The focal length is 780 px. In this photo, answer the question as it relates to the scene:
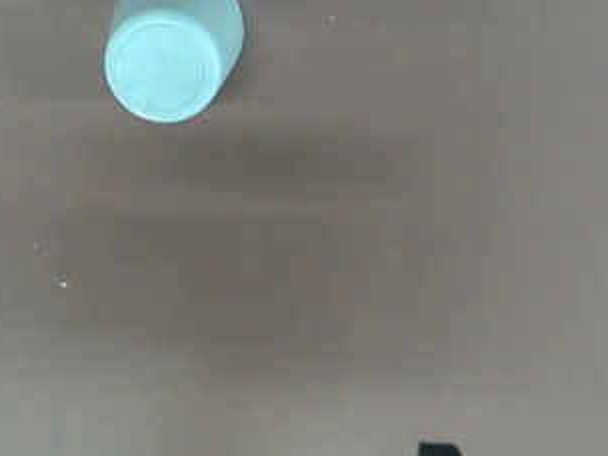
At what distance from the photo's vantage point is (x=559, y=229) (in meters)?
0.511

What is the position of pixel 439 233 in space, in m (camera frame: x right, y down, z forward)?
(0.086, 0.003, 0.508)

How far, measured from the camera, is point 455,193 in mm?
495

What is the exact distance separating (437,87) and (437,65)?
0.014 meters

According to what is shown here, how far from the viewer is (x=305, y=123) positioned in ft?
1.535

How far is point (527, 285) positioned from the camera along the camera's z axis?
529mm

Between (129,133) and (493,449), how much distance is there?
1.165 feet

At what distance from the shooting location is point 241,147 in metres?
0.473

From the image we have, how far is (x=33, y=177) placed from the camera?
1.559 feet

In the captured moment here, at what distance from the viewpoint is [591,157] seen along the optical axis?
1.602 feet

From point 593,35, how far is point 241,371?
1.035 feet

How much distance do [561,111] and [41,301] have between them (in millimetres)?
356

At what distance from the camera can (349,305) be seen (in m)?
0.530

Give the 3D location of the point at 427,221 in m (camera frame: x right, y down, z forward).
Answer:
(0.078, -0.005, 0.504)

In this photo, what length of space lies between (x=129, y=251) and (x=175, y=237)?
3.2 centimetres

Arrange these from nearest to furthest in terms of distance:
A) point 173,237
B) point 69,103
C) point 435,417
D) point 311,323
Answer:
point 69,103 → point 173,237 → point 311,323 → point 435,417

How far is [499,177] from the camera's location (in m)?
0.492

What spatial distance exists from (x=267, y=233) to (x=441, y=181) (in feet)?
0.376

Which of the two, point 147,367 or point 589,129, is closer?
point 589,129

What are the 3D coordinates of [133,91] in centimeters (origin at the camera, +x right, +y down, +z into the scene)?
(-8.3, -6.6, 36.8)

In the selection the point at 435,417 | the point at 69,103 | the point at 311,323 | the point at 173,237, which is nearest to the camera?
the point at 69,103

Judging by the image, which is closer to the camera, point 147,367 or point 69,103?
point 69,103

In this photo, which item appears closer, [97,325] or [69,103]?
[69,103]
